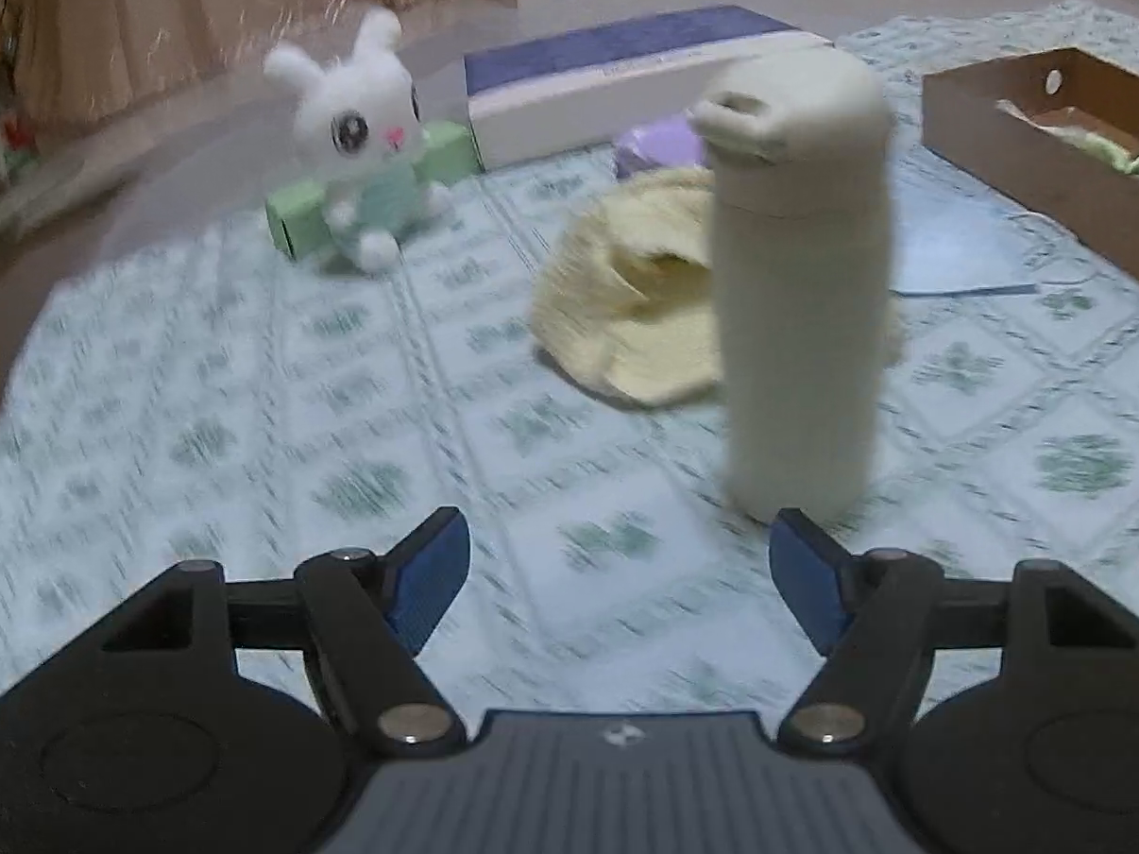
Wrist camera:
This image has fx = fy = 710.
estimated depth of the white plush bunny at <360, 137> - 457 mm
width (the cream thermos bottle at <795, 132>) - 60 mm
distance between the white plush bunny at <360, 137> and the cream thermos bottle at <795, 132> - 367 mm
distance from camera to the cream thermos bottle at <795, 132> - 186 mm
